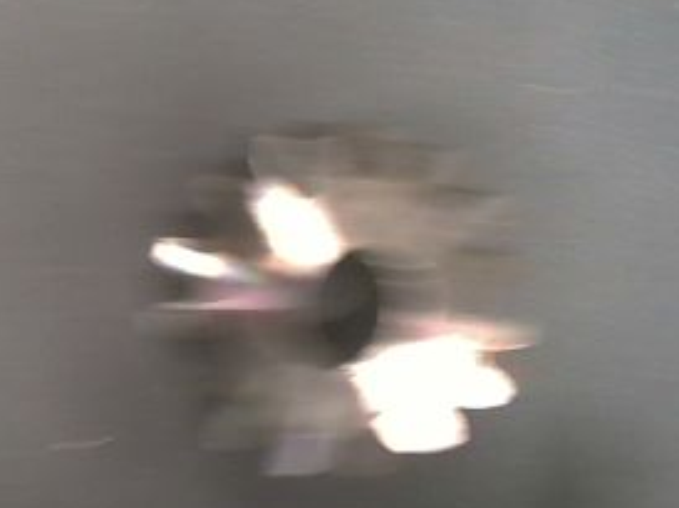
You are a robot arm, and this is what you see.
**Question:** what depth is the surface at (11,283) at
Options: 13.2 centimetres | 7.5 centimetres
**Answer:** 13.2 centimetres

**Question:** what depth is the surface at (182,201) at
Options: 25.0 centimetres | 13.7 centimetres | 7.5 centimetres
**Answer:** 13.7 centimetres

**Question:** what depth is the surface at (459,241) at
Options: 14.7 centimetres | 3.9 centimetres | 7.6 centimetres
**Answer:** 14.7 centimetres

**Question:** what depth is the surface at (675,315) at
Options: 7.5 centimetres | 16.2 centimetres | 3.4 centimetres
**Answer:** 16.2 centimetres

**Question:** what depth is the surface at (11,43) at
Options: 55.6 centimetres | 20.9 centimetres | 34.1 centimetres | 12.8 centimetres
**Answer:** 12.8 centimetres

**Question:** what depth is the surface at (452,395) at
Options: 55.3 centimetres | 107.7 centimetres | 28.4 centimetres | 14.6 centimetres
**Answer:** 14.6 centimetres

